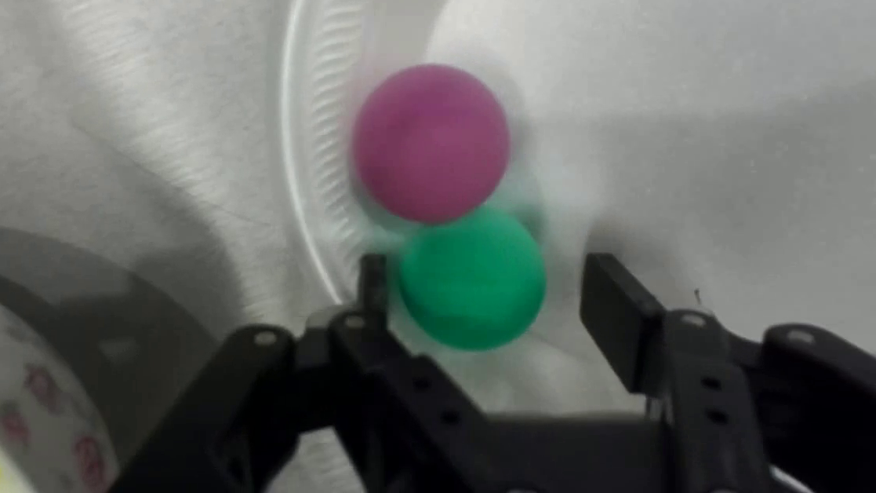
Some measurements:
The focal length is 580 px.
### Judging by the image, how wide do you think the green ball seen at (x=472, y=297) is? Use metres. Reply in plain English.
I'd estimate 0.041 metres.

### Based on this photo, what's the distance between the pink-purple ball seen at (x=430, y=143) and the white plate seen at (x=322, y=123)? Use metres. Reply in plain English.
Around 0.039 metres, point to point.

### The white plate or the pink-purple ball seen at (x=430, y=143), which one's closer? Reply in plain English.
It looks like the pink-purple ball is nearer.

### From the camera, how far is the green ball seen at (x=472, y=297)? Use metres. Reply in plain English.
0.151 metres, roughly.

